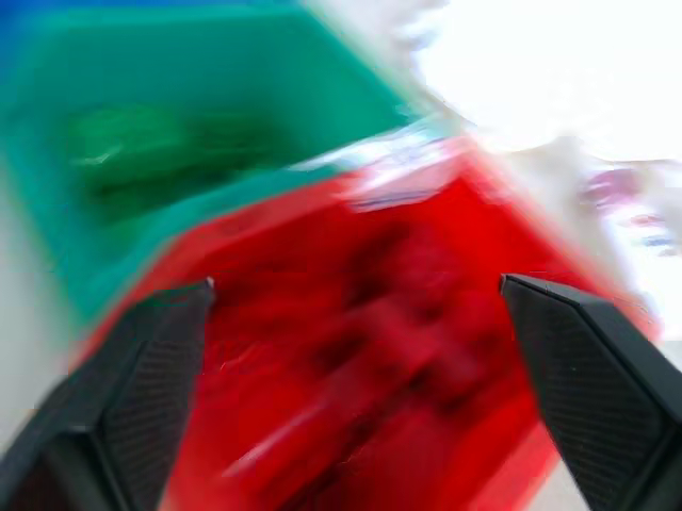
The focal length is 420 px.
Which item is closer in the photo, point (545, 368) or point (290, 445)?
point (545, 368)

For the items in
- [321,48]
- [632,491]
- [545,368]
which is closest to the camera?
[632,491]

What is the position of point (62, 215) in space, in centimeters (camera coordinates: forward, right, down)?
(16.1, -10.5, -1.5)

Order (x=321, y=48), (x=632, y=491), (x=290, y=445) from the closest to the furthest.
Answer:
(x=632, y=491) → (x=290, y=445) → (x=321, y=48)

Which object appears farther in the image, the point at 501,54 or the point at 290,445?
the point at 501,54

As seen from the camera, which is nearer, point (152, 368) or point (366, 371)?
point (152, 368)

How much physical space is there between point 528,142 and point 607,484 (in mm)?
362

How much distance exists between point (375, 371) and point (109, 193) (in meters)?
0.139

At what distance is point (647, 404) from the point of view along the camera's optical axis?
5.6 cm

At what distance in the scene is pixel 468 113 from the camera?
1.227 feet

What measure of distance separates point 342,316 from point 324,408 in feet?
0.122

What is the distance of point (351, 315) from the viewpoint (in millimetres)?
173

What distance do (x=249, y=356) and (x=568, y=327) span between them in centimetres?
10.6

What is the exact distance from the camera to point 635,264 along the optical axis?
0.302m

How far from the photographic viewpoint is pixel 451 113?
37.1cm

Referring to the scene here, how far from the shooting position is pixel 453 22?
0.387 metres

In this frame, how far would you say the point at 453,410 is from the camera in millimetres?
163

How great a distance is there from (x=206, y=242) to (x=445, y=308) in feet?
0.378

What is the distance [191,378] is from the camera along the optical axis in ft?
0.273

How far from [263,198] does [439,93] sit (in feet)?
0.984

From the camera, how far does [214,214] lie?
12.9 cm

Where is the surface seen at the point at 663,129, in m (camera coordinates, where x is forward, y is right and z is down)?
(0.408, 0.320, -0.122)

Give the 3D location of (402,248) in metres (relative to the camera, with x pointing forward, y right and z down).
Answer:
(0.200, 0.032, -0.003)
